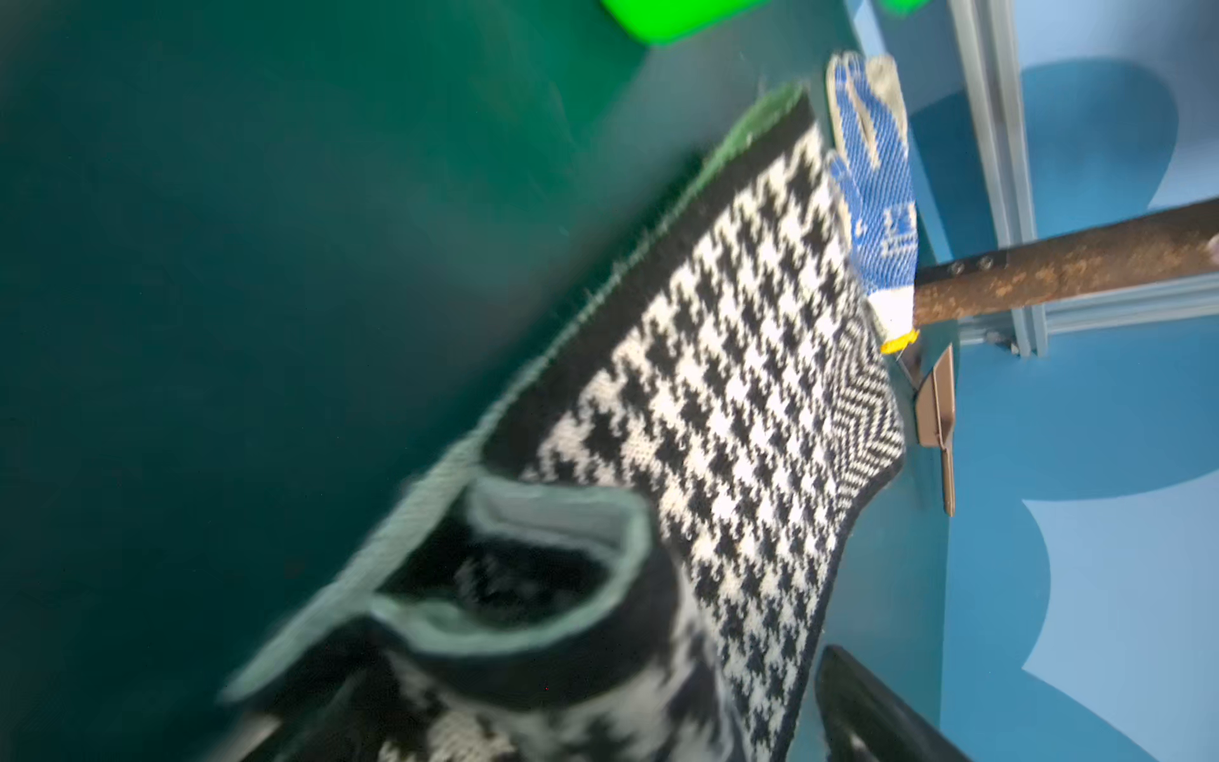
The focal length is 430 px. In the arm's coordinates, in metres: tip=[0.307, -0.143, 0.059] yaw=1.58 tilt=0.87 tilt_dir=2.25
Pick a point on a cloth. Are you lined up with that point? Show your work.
Cloth: pixel (708, 395)
Spot straight below the gripper: (495, 585)
Gap right in the image ≈ 0.087 m
Gap up in the image ≈ 0.056 m
Image right, in the arm's axes = (cos(yaw), sin(yaw)) = (cos(1.58), sin(1.58)) = (-0.009, 1.000)
Image up, in the arm's axes = (-sin(yaw), cos(yaw)) = (-1.000, -0.009)
Move = gap right × image right + gap up × image up = 0.087 × (-0.009, 1.000) + 0.056 × (-1.000, -0.009) = (-0.057, 0.086) m
Target = tip + move = (0.307, -0.143) + (-0.057, 0.086) = (0.250, -0.057) m
Distance to move = √((-0.057)² + 0.086²) = 0.103 m
Lined up (within 0.02 m)? 0.103 ≥ 0.02, so no
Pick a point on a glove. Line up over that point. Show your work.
Glove: pixel (870, 162)
Spot straight below the gripper: (495, 585)
Gap right in the image ≈ 0.295 m
Gap up in the image ≈ 0.226 m
Image right, in the arm's axes = (cos(yaw), sin(yaw)) = (cos(1.58), sin(1.58)) = (-0.009, 1.000)
Image up, in the arm's axes = (-sin(yaw), cos(yaw)) = (-1.000, -0.009)
Move = gap right × image right + gap up × image up = 0.295 × (-0.009, 1.000) + 0.226 × (-1.000, -0.009) = (-0.229, 0.293) m
Target = tip + move = (0.307, -0.143) + (-0.229, 0.293) = (0.078, 0.150) m
Distance to move = √((-0.229)² + 0.293²) = 0.372 m
Lined up already (within 0.02 m)? 0.372 ≥ 0.02, so no
